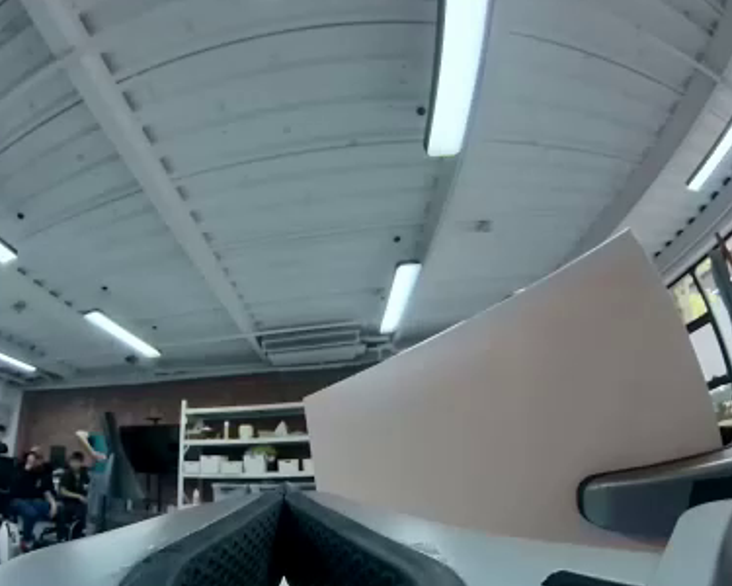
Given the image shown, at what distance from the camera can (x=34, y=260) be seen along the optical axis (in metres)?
1.693

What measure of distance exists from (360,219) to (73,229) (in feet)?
8.092

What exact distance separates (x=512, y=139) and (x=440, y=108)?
1018 mm

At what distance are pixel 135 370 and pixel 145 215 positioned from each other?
3512 millimetres

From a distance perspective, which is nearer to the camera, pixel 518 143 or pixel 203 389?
pixel 518 143

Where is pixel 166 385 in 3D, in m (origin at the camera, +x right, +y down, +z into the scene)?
(-3.207, 1.477, 3.893)

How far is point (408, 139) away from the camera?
6.629 feet

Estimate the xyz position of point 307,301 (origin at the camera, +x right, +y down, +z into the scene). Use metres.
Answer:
(-0.695, 0.097, 3.530)

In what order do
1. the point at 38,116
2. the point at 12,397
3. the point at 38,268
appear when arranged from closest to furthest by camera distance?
the point at 38,116 → the point at 38,268 → the point at 12,397

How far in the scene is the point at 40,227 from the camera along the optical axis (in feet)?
4.922

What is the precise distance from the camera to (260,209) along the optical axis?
7.256ft

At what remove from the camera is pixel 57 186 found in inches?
53.33

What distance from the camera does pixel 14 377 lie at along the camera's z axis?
106.99 inches

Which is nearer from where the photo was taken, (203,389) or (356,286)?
(356,286)

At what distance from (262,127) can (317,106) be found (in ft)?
1.161

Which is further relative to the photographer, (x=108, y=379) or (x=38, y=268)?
(x=108, y=379)

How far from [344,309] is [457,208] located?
1891mm

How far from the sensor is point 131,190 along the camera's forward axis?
1673mm

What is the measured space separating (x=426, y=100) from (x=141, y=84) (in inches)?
65.22

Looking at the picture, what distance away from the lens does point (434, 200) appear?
2463 mm

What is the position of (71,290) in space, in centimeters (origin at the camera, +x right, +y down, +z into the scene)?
(-312.6, -17.3, 218.8)

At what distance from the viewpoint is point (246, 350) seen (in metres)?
4.200

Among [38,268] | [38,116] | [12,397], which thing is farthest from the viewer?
[12,397]
